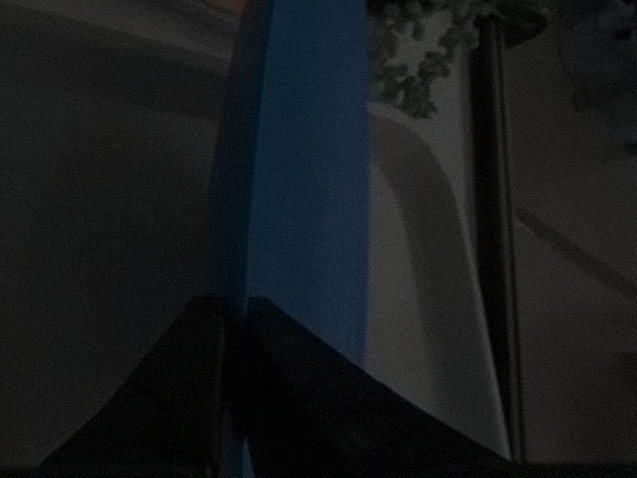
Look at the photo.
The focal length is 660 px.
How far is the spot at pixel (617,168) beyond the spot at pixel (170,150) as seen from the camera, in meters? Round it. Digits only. 3.29
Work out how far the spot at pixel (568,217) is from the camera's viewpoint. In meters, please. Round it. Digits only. 3.03
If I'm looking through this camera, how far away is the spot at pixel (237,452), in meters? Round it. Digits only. 0.10
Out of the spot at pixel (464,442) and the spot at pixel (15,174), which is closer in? spot at pixel (464,442)
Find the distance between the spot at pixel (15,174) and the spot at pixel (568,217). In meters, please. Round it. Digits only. 3.03
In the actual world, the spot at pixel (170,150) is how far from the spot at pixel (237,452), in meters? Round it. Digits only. 0.21
